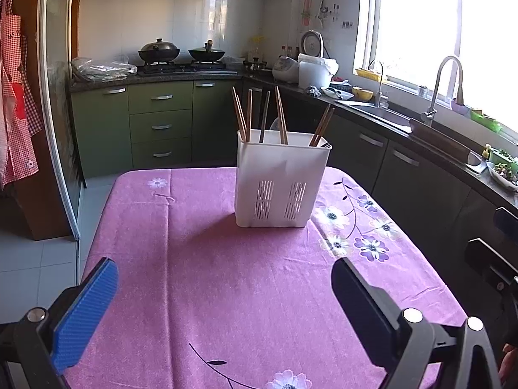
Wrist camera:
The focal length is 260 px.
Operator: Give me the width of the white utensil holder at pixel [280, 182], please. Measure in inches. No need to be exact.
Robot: 5 inches
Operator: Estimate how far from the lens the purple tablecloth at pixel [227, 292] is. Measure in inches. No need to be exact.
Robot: 13 inches
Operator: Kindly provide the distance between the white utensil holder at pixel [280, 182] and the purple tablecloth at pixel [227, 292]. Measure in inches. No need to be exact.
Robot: 7 inches
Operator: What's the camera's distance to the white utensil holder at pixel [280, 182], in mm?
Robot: 403 millimeters
